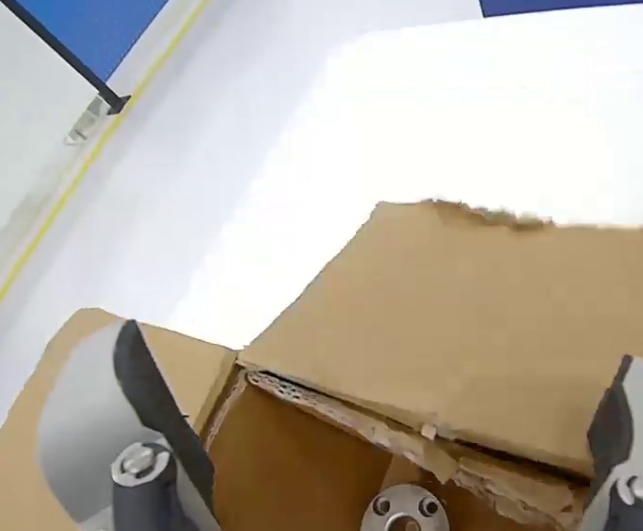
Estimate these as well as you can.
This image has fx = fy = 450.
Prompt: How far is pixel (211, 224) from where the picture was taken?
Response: I'd estimate 184.3 centimeters.

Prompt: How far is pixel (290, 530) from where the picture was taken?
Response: I'd estimate 22.3 centimeters.

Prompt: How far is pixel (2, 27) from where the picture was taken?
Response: I'd estimate 245.4 centimeters.

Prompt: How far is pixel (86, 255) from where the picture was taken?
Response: I'd estimate 217.6 centimeters.

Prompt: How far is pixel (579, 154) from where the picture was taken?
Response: I'd estimate 34.7 centimeters.

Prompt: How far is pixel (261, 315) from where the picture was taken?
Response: I'd estimate 43.1 centimeters.

